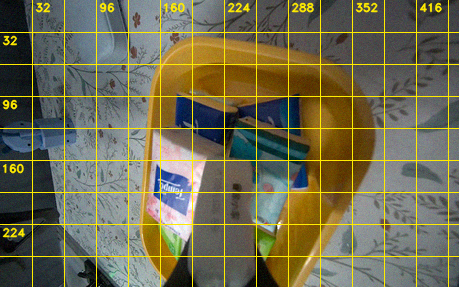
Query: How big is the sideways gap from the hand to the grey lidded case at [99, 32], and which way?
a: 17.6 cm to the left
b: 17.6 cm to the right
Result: a: 17.6 cm to the left
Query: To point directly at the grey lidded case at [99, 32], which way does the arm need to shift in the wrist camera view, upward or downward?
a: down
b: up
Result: b: up
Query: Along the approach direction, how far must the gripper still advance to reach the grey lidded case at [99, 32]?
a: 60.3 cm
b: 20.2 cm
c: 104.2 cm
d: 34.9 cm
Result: b: 20.2 cm
